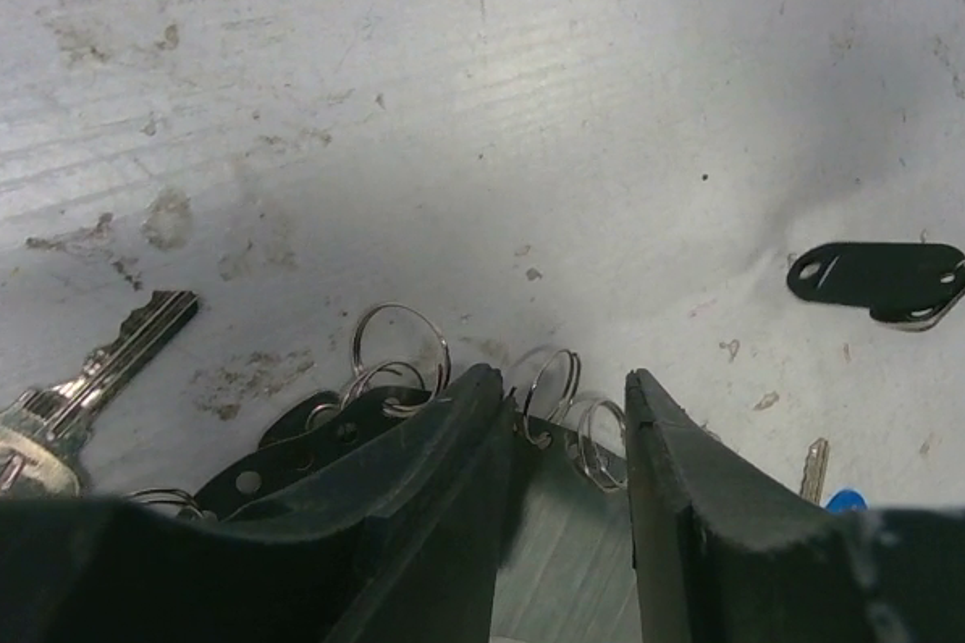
The vertical direction in the picture that takes the black tag at (896, 280) to the silver key at (7, 453) is down.
toward the black tag at (896, 280), the camera-relative depth direction for the silver key at (7, 453): farther
If the robot picked up the black tag at (896, 280), it would carry it to the silver key at (7, 453) by moving it to the left in the frame.
